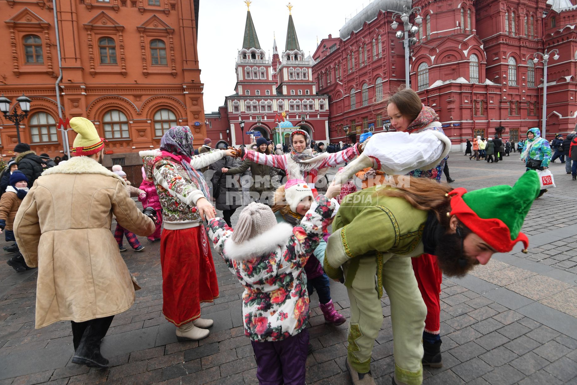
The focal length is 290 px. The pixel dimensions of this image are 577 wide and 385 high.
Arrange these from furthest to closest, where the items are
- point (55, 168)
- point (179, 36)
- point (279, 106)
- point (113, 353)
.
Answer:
point (279, 106), point (179, 36), point (113, 353), point (55, 168)

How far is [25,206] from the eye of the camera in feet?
7.40

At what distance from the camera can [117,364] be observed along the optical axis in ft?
8.33

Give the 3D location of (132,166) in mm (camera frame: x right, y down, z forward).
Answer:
(-8738, -1446, 16458)

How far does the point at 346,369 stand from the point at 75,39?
23699mm

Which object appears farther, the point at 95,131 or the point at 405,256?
the point at 95,131

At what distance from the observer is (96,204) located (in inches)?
90.2

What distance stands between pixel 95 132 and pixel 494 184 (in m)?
11.7

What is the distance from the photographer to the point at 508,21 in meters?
32.5

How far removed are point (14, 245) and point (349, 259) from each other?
7.11m

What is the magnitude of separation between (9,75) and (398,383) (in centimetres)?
2583

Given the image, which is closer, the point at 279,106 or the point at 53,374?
the point at 53,374

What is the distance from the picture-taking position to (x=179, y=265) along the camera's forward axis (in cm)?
273

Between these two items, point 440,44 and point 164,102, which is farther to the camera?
point 440,44

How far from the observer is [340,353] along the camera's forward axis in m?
2.50

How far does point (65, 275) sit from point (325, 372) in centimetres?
214

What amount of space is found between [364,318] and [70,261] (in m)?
2.21

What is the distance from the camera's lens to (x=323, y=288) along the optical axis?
2.88m

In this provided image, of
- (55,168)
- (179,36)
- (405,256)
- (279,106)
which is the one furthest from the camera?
(279,106)

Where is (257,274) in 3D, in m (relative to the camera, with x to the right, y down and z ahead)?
(-0.18, 0.49, 1.74)

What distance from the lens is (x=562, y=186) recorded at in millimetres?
9461

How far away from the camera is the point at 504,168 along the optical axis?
14.4m

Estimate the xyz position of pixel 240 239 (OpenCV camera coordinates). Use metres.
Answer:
(-0.27, 0.26, 1.66)
